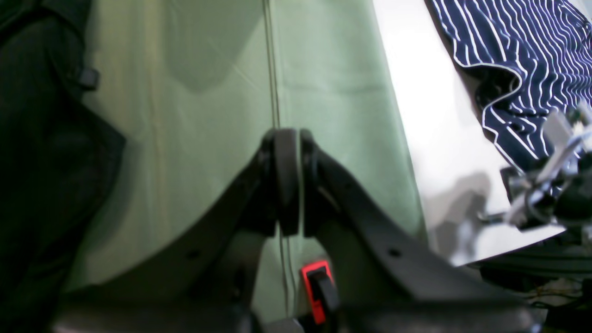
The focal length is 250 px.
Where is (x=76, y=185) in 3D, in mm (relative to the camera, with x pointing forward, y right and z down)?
(227, -200, 17)

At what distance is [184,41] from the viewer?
0.285 meters

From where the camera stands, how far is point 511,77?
15.86 inches

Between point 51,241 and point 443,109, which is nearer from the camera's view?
point 51,241

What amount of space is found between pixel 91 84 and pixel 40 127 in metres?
0.059

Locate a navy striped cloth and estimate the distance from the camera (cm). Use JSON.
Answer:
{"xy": [531, 69], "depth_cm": 42.9}

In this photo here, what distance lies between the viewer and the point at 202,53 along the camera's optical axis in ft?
0.941

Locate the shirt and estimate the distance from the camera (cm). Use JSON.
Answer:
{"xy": [36, 138], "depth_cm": 22.7}

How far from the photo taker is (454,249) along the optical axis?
0.314m

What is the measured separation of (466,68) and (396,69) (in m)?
0.137

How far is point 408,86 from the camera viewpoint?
1.149 feet

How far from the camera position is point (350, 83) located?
32.9 cm

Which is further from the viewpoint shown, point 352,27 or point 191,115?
point 352,27

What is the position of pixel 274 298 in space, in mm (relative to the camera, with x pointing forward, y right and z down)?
(248, -22, 129)

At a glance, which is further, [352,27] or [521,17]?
[521,17]

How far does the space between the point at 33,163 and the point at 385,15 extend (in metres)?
0.454

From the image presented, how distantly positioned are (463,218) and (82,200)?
16.68 inches

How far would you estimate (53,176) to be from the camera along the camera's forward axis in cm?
22.4

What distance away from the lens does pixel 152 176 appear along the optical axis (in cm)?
24.5
